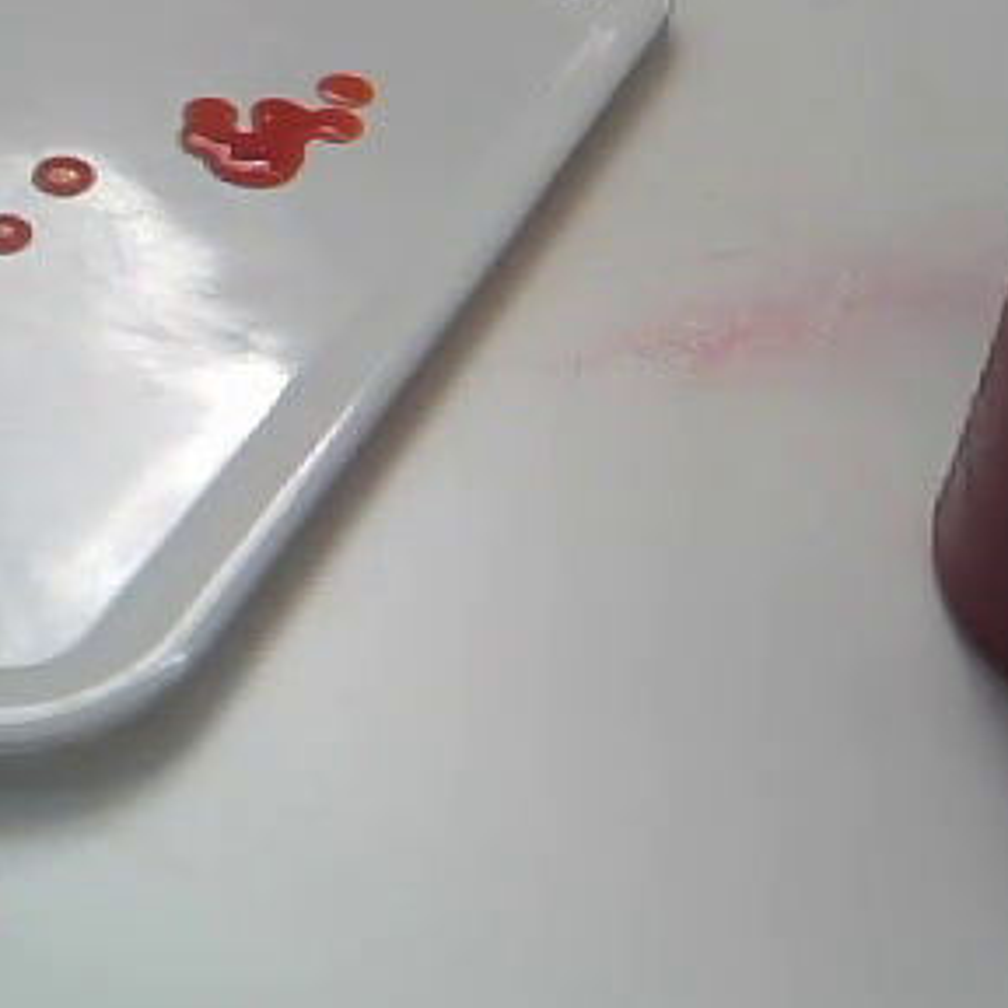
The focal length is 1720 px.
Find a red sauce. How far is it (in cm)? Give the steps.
Position in the image: (260, 152)
Edges: (183, 143), (351, 143)
Size in pixels = 351 - 183 = 168 px
Actual size: about 3.4 cm
Distance from the camera = focal length * actual size / size in pixels = 1720 * 3.4 / 168 = 34.8 cm
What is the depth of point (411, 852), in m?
0.248
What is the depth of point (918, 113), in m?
0.416
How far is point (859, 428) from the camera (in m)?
0.332
